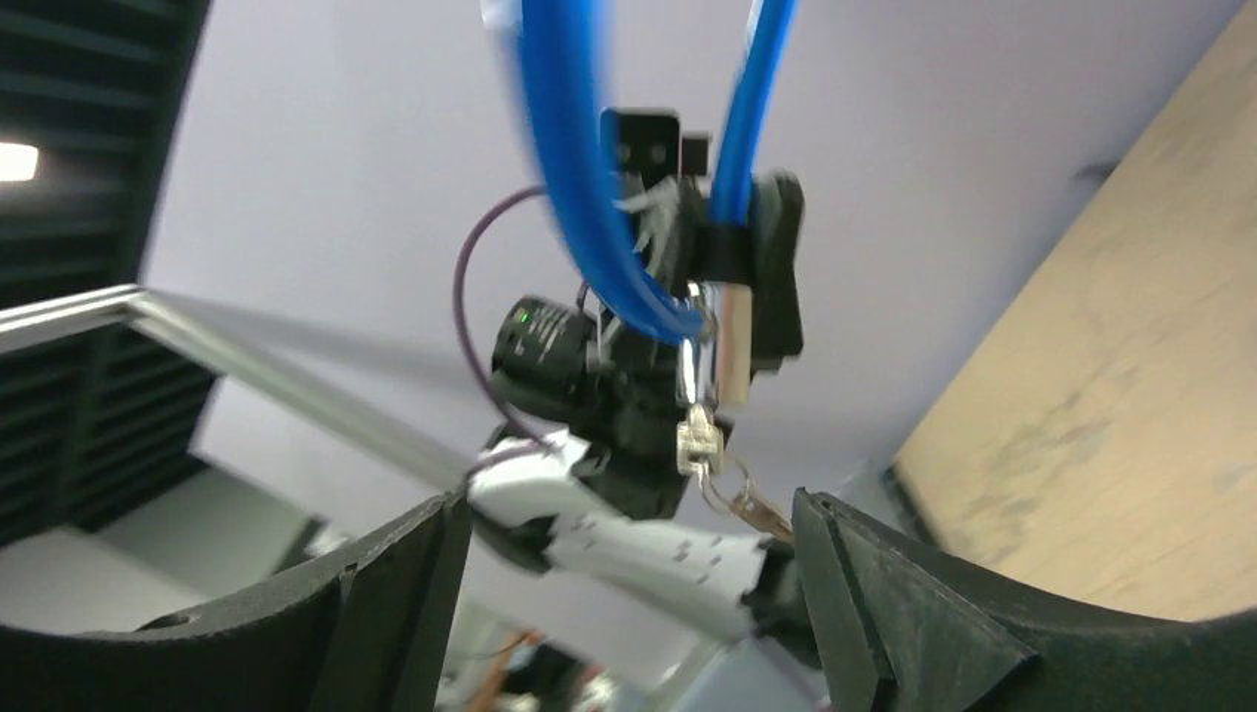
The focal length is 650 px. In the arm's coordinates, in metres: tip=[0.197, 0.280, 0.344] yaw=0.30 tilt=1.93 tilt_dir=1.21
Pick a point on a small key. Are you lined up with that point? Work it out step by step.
Small key: at (774, 527)
Spot straight below the gripper: below the picture
Offset right in the picture ~ -0.055 m
Offset up in the picture ~ 0.368 m
Picture right, in the arm's axes = (cos(yaw), sin(yaw)) = (cos(0.30), sin(0.30)) = (0.955, 0.296)
Picture up, in the arm's axes = (-sin(yaw), cos(yaw)) = (-0.296, 0.955)
Move = offset right * picture right + offset up * picture up = -0.055 * (0.955, 0.296) + 0.368 * (-0.296, 0.955) = (-0.161, 0.335) m
Goal = tip + move = (0.197, 0.280) + (-0.161, 0.335) = (0.036, 0.615) m
Distance to move = sqrt((-0.161)**2 + 0.335**2) = 0.372 m
Lined up (within 0.02 m)? 0.372 >= 0.02, so no
